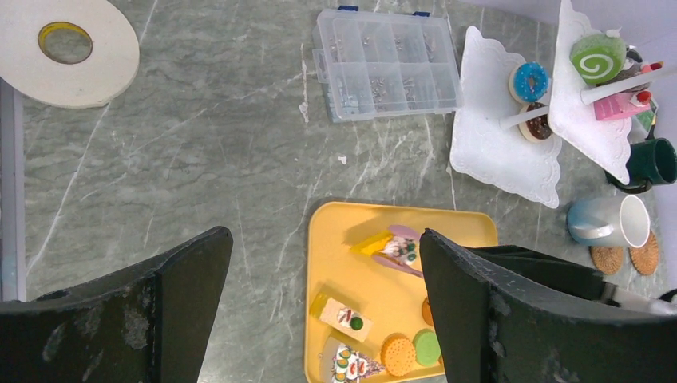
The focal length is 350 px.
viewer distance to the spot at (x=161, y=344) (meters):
0.09
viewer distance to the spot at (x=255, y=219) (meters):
0.39
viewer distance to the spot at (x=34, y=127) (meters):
0.32
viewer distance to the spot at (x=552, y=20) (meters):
0.67
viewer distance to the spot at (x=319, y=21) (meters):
0.41
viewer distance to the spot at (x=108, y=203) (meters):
0.33
